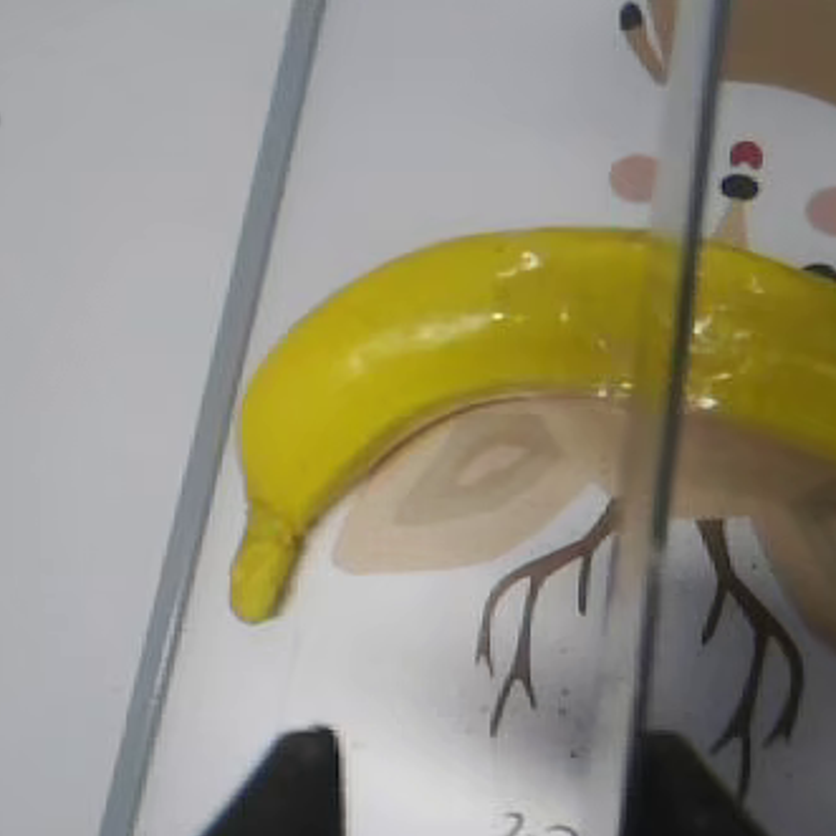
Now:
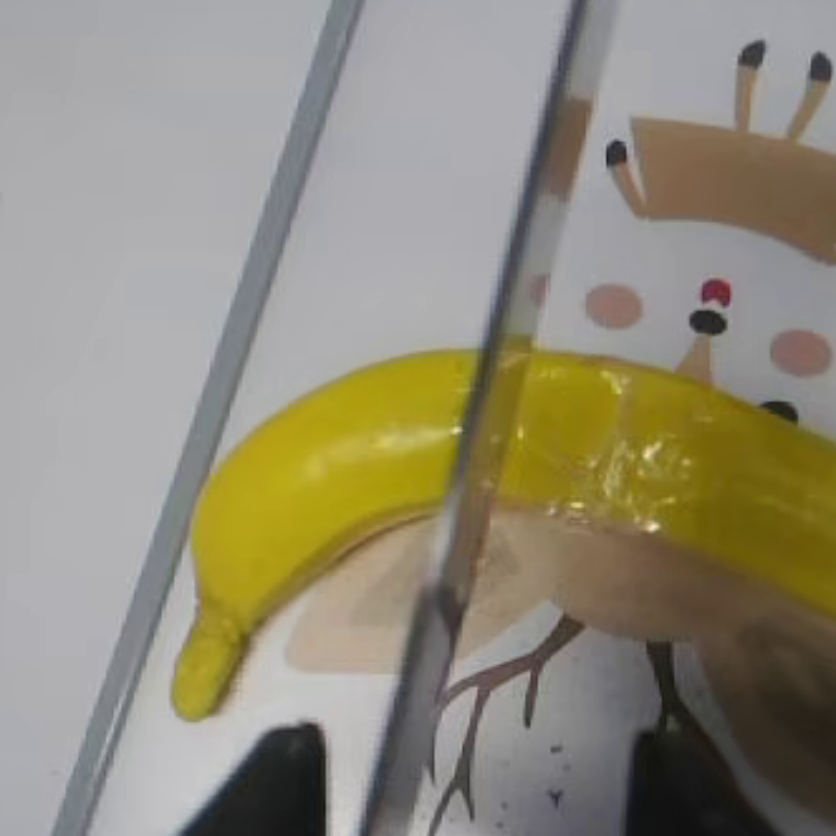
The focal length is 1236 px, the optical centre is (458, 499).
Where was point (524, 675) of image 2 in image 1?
[575, 563]
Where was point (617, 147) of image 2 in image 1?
[631, 10]
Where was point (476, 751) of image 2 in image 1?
[532, 641]
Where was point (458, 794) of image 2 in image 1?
[518, 684]
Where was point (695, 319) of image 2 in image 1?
[726, 185]
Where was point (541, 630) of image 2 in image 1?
[589, 516]
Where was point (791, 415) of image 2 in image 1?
[833, 276]
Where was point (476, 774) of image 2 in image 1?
[534, 663]
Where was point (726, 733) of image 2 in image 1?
[785, 605]
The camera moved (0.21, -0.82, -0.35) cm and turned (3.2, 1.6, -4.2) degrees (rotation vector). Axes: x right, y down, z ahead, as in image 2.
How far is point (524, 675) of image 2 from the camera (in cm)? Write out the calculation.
Match in image 1: (575, 563)
Lens distortion: small
Corrected for the turn = (575, 563) rotated by (-3.2, -1.6, 4.2) degrees = (533, 639)
Disparity in y = 639 - 675 = -36 px
Pixels from centre = 639 - 499 = 140 px
Depth = (focal length * move down - pixels from centre * move ahead) / disparity = (1236 * (-0.82) - 140 * (-0.35)) / (-36) = (-1013.52 - (-49)) / (-36) = -964.52 / (-36) = 26.8 cm
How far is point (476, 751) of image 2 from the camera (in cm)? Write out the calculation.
Match in image 1: (532, 641)
Lens distortion: small
Corrected for the turn = (532, 641) rotated by (-3.2, -1.6, 4.2) degrees = (485, 715)
Disparity in y = 715 - 751 = -36 px
Pixels from centre = 715 - 499 = 216 px
Depth = (focal length * move down - pixels from centre * move ahead) / disparity = (1236 * (-0.82) - 216 * (-0.35)) / (-36) = (-1013.52 - (-75.6)) / (-36) = -937.92 / (-36) = 26.1 cm
